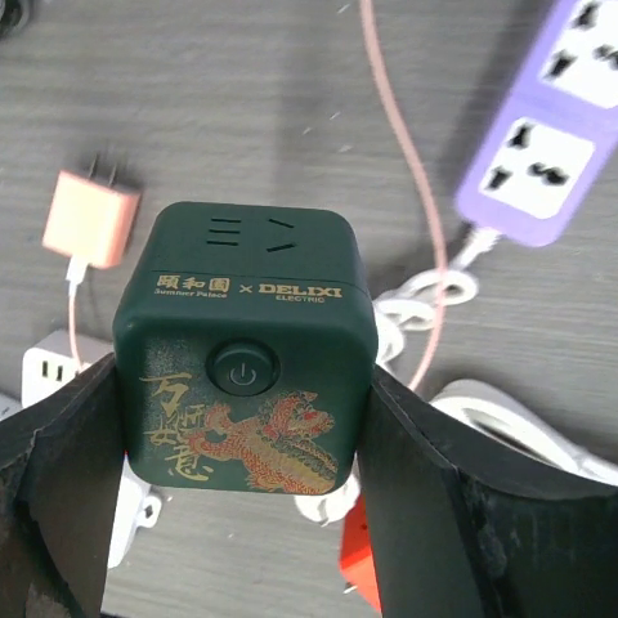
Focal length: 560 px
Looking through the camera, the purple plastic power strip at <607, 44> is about 22 cm away.
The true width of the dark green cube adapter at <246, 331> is 5 cm.
